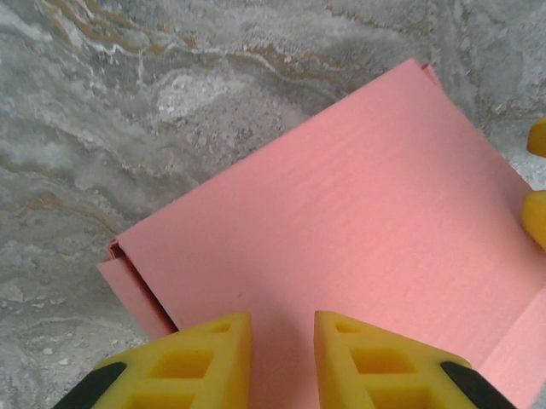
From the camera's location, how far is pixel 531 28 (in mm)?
255

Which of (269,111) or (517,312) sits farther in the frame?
(269,111)

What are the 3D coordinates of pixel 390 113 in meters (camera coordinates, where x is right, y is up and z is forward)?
(0.045, 0.036, 0.133)

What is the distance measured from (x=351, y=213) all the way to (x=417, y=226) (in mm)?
25

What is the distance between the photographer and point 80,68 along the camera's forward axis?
0.14 meters

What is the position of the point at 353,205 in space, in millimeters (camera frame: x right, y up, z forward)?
(26, 0, 115)

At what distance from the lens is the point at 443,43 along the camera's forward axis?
0.22 meters

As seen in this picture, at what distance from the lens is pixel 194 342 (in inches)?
2.83

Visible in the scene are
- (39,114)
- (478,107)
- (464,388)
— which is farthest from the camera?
(478,107)

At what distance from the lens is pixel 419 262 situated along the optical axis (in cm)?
11.4

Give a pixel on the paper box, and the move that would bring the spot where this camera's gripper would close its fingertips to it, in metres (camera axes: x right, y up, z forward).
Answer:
(341, 196), offset (0.021, 0.038, 0.023)

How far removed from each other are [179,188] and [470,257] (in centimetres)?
11.8

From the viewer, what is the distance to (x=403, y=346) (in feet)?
0.23

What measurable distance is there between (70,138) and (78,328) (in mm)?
74

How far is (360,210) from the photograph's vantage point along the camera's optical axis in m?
0.12

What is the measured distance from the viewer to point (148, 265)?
96mm

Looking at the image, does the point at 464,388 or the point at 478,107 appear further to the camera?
the point at 478,107

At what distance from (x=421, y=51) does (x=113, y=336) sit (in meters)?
0.23
